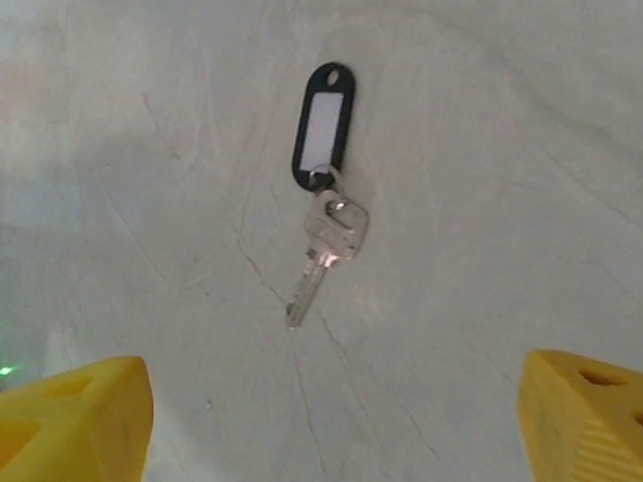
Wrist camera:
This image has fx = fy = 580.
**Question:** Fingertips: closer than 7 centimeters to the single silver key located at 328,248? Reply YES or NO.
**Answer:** NO.

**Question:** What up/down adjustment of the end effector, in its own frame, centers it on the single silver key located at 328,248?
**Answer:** Down: 4.6 centimeters.

